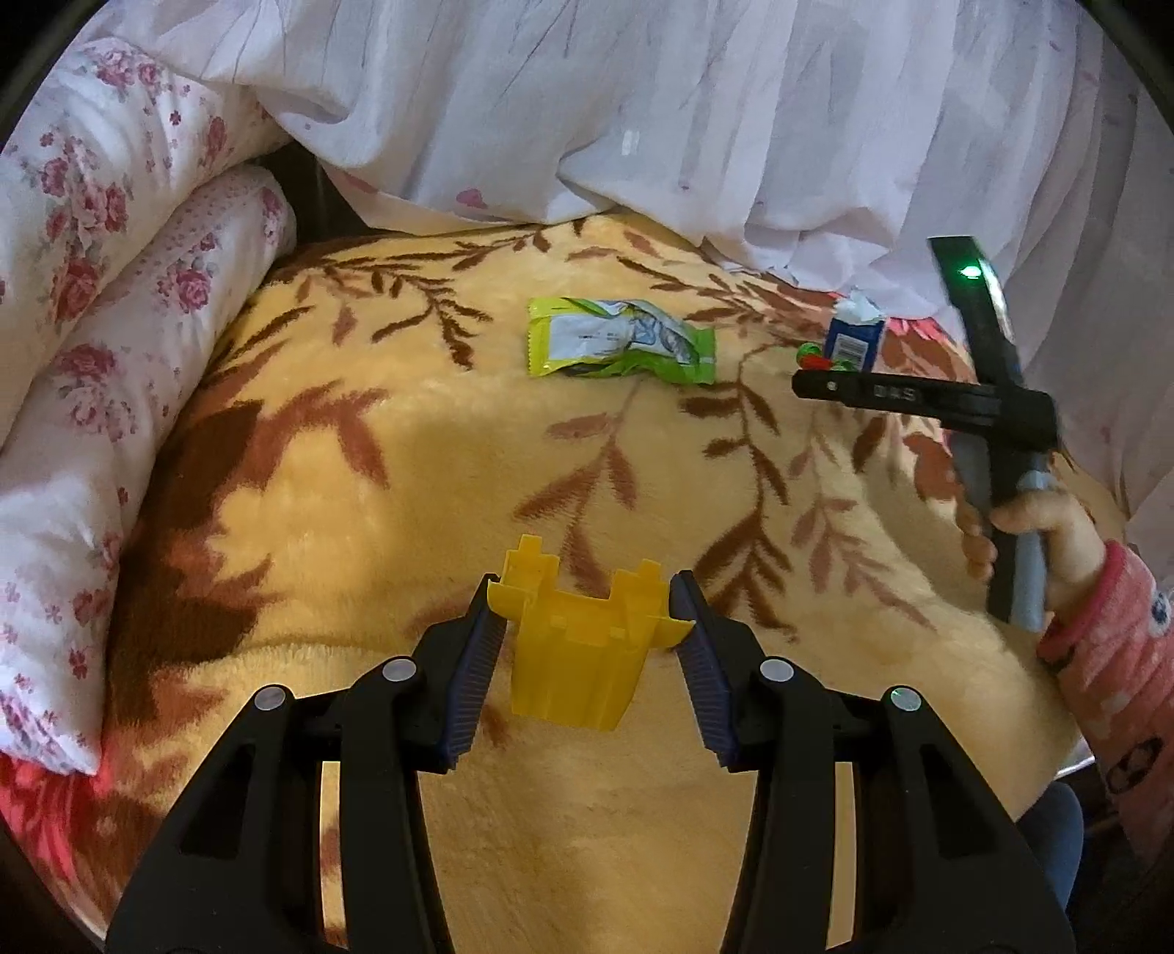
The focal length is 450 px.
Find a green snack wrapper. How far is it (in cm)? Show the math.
Location: (621, 348)
Edges: (620, 376), (624, 299)
Size in the image = sqrt((624 - 620)^2 + (376 - 299)^2) = 77 px
Real size: about 5.0 cm
Distance from the camera = focal length * real size / size in the image = 450 * 5.0 / 77 = 29.2 cm
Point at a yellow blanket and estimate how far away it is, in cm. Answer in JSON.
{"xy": [366, 529], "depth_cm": 20.2}
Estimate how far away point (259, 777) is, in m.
0.043
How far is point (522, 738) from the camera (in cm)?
13.7
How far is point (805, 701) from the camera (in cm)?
6.6
